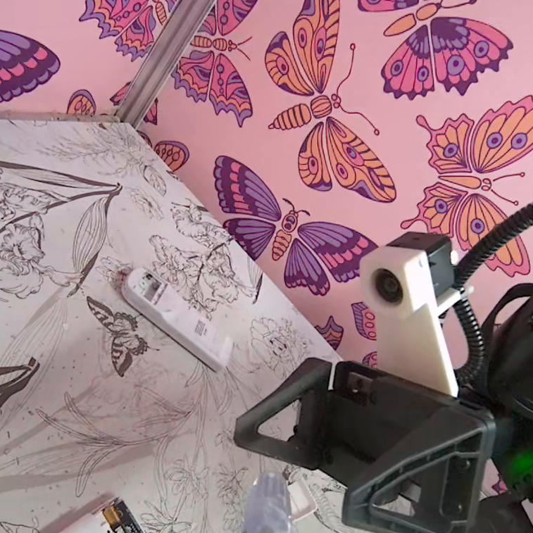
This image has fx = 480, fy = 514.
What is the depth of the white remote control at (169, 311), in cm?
53.5
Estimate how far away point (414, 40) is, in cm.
69.3
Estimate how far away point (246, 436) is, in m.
0.267
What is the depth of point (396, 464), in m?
0.211
